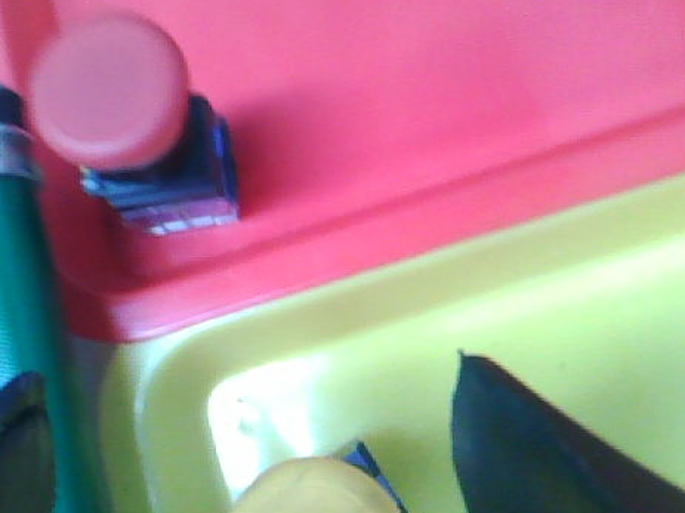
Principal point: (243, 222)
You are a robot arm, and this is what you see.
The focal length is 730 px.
In cm, how far is the reddish button from the fingertips along x, y and z, given camera axes x right, y up, z backward? Positive values mean it lies in that axis's positive direction from the fingertips. Answer: -3.4, 6.5, -5.4
